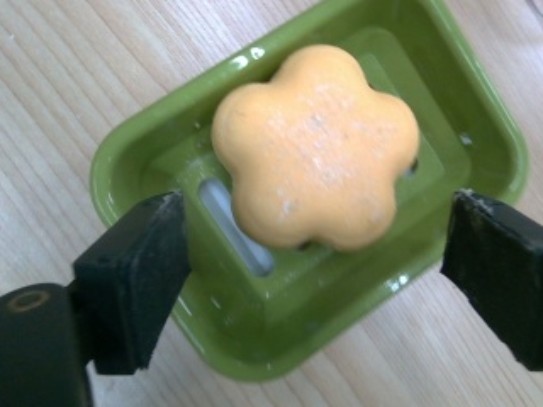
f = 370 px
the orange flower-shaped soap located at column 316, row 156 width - 0.057 m.
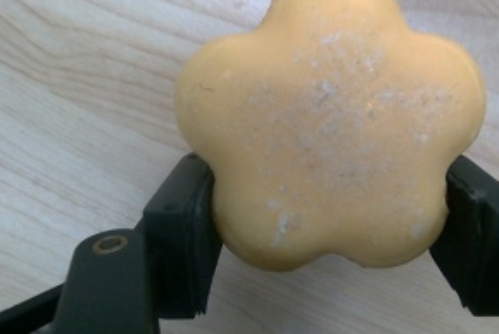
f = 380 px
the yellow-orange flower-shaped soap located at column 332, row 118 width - 0.056 m.
